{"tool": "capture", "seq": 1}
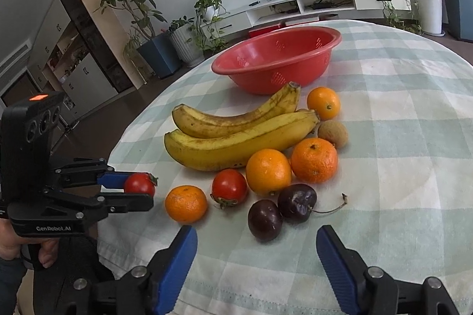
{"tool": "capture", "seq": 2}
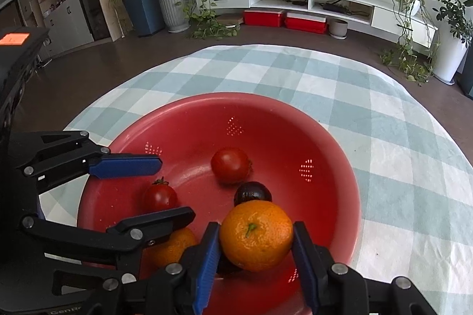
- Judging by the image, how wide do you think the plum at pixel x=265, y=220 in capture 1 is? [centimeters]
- 2.5 centimeters wide.
